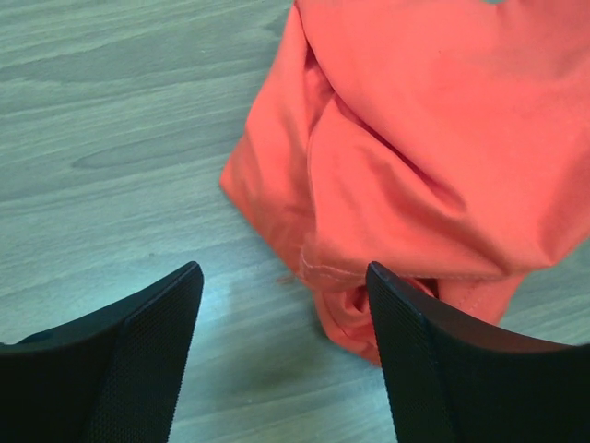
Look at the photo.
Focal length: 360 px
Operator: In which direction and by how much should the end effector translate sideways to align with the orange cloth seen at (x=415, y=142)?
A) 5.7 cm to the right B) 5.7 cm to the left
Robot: A
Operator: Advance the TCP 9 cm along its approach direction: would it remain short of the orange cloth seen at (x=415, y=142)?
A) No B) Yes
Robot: A
